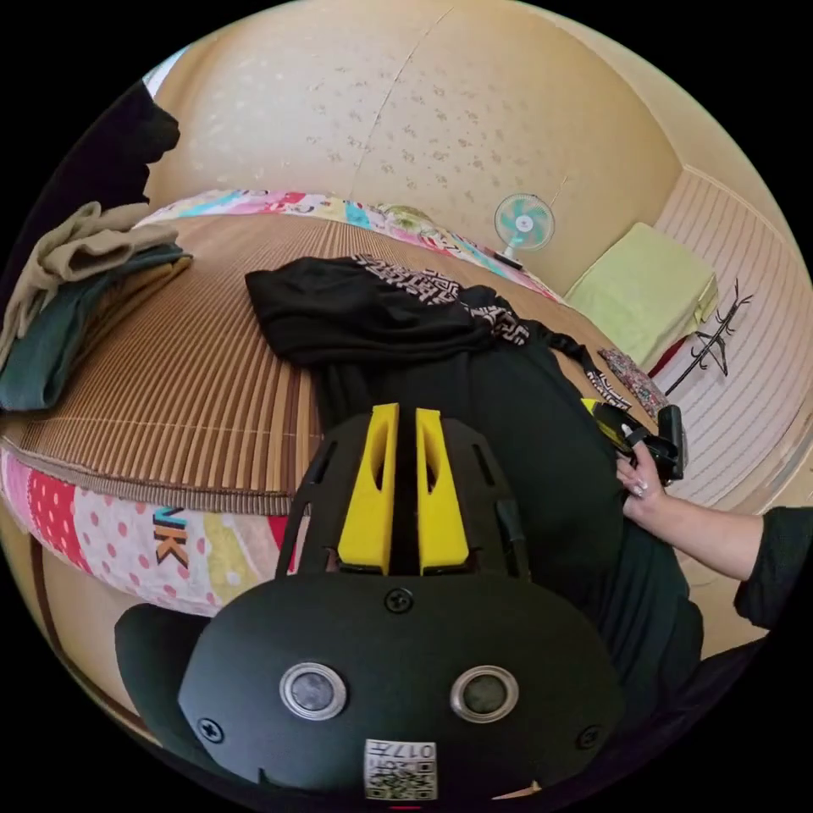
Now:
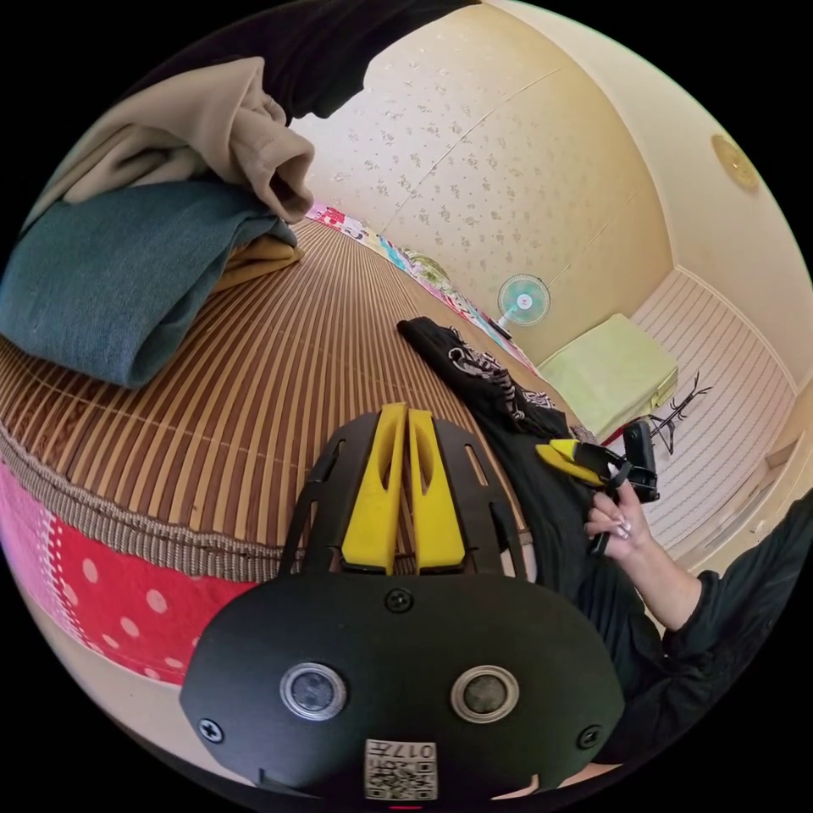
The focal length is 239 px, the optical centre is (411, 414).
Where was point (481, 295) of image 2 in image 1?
[478, 229]
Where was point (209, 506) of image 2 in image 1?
moved
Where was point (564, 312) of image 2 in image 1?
[578, 230]
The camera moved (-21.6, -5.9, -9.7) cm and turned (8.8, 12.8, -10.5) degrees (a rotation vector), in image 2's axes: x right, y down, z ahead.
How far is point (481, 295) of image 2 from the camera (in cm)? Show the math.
In image 1: (478, 229)
Lens distortion: too large to triangulate
Estimated depth ≈ 181.7 cm
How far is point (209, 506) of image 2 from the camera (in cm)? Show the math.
In image 1: it moved, so can't triangulate
Estimated depth ≈ 7.7 cm
